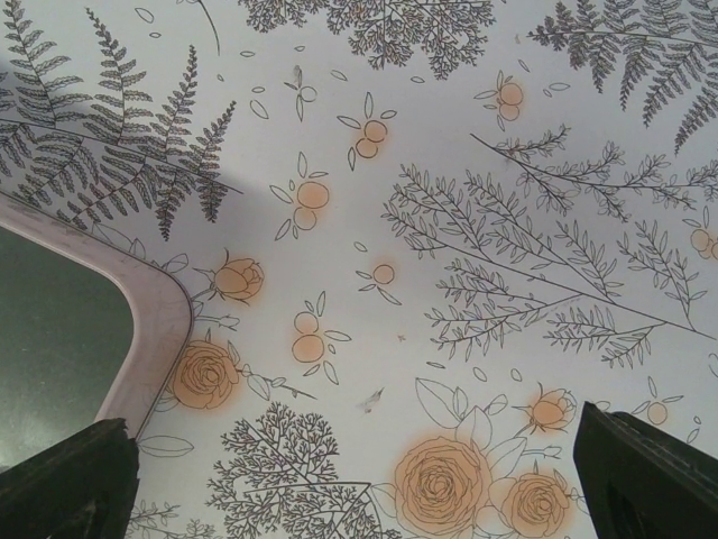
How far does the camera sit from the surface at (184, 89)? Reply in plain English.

Seen from the camera, the surface at (184, 89) lies at a depth of 19.3 centimeters.

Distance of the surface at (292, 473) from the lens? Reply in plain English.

The depth of the surface at (292, 473) is 18.9 centimeters.

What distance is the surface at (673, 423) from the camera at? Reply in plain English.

In camera coordinates, the surface at (673, 423) has a depth of 20.4 centimeters.

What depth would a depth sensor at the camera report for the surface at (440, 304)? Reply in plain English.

By my estimate, the surface at (440, 304) is 19.8 centimeters from the camera.

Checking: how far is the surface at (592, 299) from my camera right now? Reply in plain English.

The depth of the surface at (592, 299) is 20.4 centimeters.

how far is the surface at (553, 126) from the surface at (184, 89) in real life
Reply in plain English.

The distance of the surface at (184, 89) from the surface at (553, 126) is about 15.5 centimeters.

